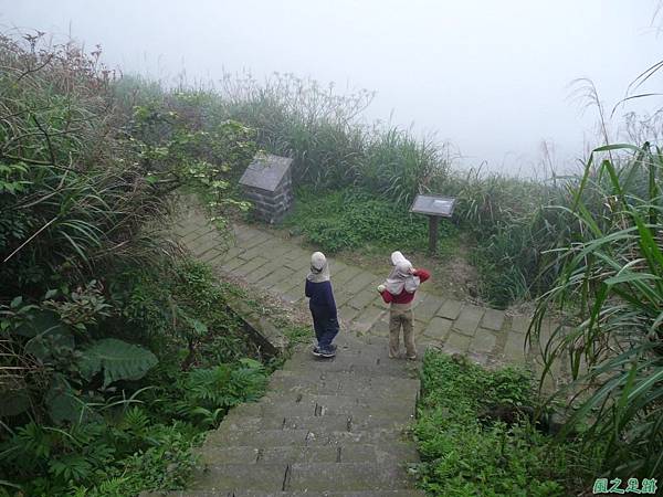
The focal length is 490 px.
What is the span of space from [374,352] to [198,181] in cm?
192

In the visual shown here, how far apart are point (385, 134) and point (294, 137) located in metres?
1.31

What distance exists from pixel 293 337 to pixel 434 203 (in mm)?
2305

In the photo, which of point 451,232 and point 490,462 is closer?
point 490,462

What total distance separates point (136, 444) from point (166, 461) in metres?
0.56

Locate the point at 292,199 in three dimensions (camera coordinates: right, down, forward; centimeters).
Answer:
(-53, -67, 673)

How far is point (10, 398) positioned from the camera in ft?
7.92

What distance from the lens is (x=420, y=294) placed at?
5156 mm

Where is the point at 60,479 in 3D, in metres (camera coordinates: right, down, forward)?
(-1.31, 1.12, 2.38)

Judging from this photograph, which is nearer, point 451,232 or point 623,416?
point 623,416

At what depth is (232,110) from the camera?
7.81m

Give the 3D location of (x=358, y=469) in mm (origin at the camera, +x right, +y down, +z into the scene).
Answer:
(113, 928, 2068)

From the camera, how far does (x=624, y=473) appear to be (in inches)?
68.0

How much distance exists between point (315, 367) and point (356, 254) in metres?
2.26

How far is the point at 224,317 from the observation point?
4223mm

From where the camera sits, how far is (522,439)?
2.23 m

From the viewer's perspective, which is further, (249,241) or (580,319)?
(249,241)

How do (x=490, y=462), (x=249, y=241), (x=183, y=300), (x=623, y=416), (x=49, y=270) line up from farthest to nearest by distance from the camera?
(x=249, y=241) → (x=183, y=300) → (x=49, y=270) → (x=490, y=462) → (x=623, y=416)

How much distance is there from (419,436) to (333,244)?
3.67m

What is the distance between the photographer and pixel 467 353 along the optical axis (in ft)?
13.7

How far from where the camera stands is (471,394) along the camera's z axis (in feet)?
10.8

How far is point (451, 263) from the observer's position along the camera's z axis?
5.69 meters

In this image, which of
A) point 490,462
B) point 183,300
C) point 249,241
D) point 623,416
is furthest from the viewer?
point 249,241
